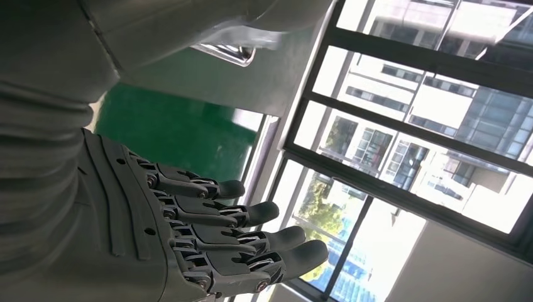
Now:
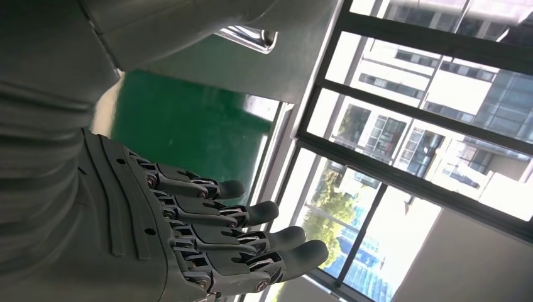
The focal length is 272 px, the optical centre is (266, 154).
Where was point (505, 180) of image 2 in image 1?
[486, 192]
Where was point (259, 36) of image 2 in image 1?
[237, 49]
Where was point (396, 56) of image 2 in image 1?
[382, 71]
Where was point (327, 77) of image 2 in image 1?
[314, 89]
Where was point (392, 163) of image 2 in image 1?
[378, 176]
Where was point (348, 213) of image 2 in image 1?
[336, 224]
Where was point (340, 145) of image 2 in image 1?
[328, 157]
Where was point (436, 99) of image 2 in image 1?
[420, 112]
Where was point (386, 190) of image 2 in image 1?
[372, 202]
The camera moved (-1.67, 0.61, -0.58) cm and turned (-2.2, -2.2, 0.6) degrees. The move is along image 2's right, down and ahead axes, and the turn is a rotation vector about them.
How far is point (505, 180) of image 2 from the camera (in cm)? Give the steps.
Same point in image 1: (486, 192)
Lens distortion: small
Without the rotation = (486, 192) rotated by (2.2, 2.2, -0.6) degrees = (503, 180)
Shift in x = 503 - 505 = -2 px, too small to triangulate
Depth by eye: about 198.2 cm
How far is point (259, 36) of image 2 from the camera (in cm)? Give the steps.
Same point in image 1: (237, 49)
Lens distortion: small
Without the rotation = (237, 49) rotated by (2.2, 2.2, -0.6) degrees = (246, 37)
Shift in x = 246 - 259 = -13 px
Pixels from centre = 246 - 266 = -20 px
Depth = (focal length * move right - pixels from centre * move ahead) / shift = (272 * (-1.67) - (-20) * (-0.58)) / (-13) = (-454.24 - 11.6) / (-13) = -465.84 / (-13) = 35.8 cm
